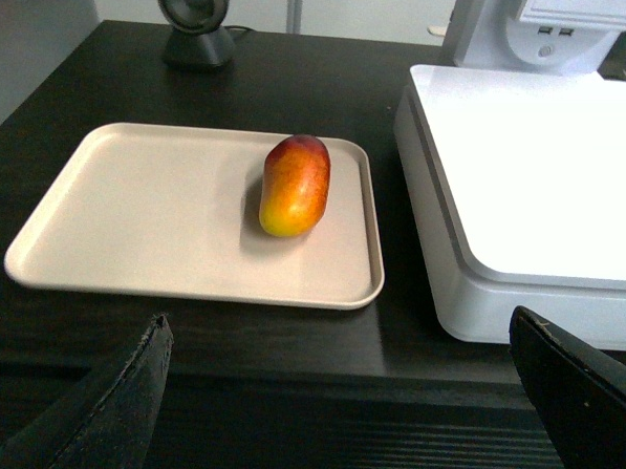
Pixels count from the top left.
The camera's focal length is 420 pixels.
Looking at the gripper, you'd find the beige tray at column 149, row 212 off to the left in this shot.
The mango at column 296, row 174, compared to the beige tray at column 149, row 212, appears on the right side in the image.
